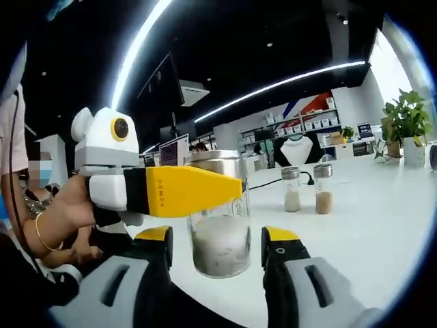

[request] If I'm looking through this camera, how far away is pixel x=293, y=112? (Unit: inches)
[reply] 177.2 inches
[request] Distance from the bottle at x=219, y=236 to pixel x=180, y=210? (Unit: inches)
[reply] 1.2 inches
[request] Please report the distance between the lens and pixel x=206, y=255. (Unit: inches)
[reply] 3.0 inches
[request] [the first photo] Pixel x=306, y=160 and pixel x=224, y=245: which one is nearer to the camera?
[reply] Pixel x=224, y=245
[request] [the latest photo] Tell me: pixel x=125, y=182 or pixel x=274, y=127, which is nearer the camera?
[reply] Pixel x=125, y=182
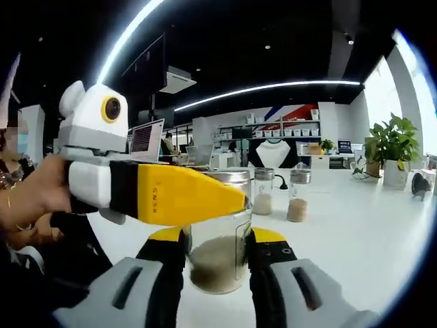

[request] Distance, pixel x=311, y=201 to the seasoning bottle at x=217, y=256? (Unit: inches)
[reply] 17.7 inches
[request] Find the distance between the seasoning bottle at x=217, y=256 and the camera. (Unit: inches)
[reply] 3.1 inches
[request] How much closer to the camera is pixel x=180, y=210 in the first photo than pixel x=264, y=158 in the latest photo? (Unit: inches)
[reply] 46.9 inches
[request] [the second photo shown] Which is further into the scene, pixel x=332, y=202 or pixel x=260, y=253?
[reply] Pixel x=332, y=202
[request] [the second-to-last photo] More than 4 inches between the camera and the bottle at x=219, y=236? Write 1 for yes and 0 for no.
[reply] 0
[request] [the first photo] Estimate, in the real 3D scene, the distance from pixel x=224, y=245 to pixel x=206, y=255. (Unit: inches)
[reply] 0.6 inches
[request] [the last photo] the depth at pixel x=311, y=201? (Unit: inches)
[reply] 15.5 inches
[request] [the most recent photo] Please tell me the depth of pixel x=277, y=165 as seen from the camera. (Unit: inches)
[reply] 46.5 inches
